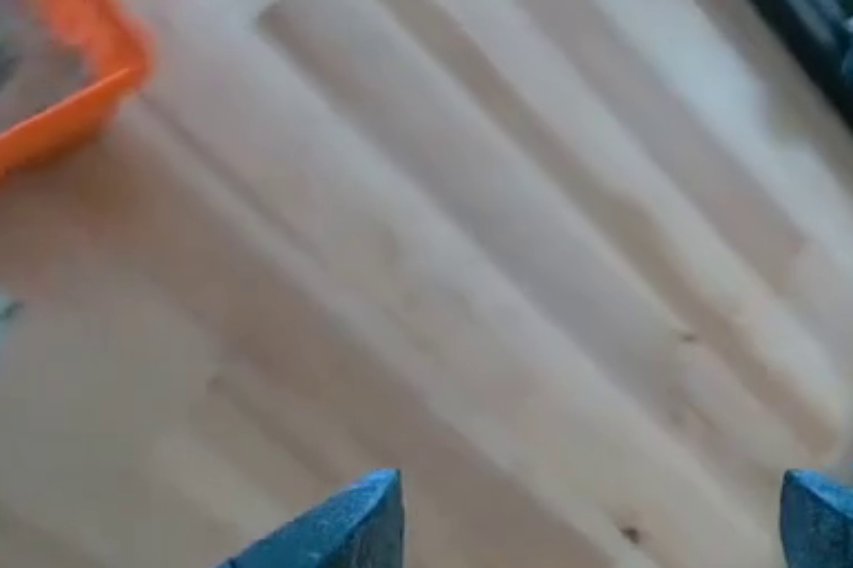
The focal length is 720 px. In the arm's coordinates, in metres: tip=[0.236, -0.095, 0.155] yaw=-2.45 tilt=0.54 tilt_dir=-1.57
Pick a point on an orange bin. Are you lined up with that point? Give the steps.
Orange bin: pixel (78, 9)
Where the gripper would land: (402, 443)
Offset right in the picture: about -0.100 m
Offset up in the picture: about 0.123 m
Picture right, in the arm's axes = (cos(yaw), sin(yaw)) = (cos(-2.45), sin(-2.45)) = (-0.770, -0.638)
Picture up, in the arm's axes = (-sin(yaw), cos(yaw)) = (0.638, -0.770)
Move = offset right * picture right + offset up * picture up = -0.100 * (-0.770, -0.638) + 0.123 * (0.638, -0.770) = (0.155, -0.031) m
New position = tip + move = (0.236, -0.095) + (0.155, -0.031) = (0.391, -0.126) m
Length of the move = sqrt(0.155^2 + (-0.031)^2) = 0.158 m
Lined up (within 0.02 m)? 0.158 >= 0.02, so no
